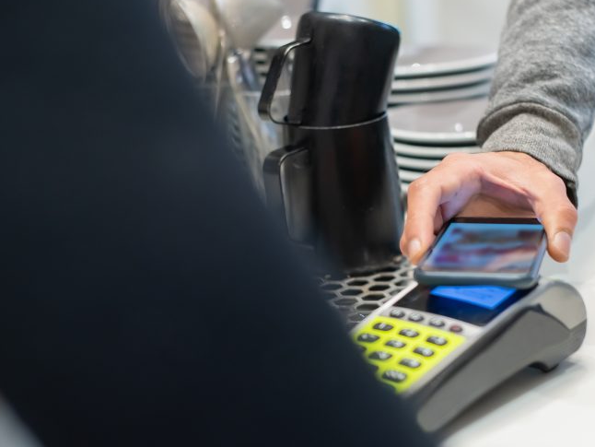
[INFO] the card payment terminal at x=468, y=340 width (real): 69 millimetres
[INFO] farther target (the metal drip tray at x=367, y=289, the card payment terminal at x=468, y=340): The metal drip tray
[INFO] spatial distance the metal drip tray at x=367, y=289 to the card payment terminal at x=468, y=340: 163 millimetres
